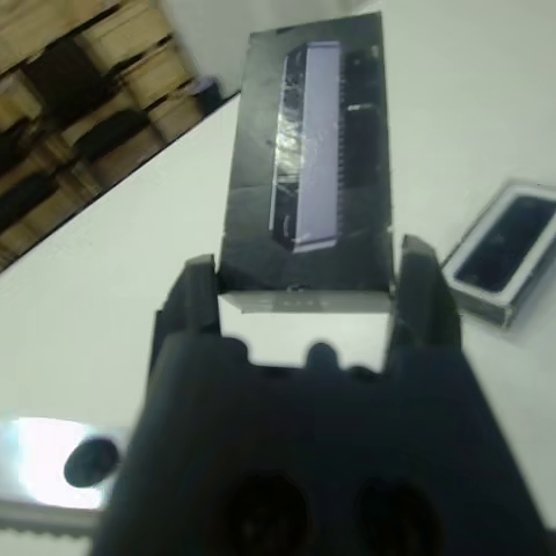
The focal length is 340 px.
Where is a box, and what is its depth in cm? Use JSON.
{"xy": [308, 236], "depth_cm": 10.4}
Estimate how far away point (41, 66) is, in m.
1.97
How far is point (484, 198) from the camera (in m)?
0.27
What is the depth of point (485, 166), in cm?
28.9
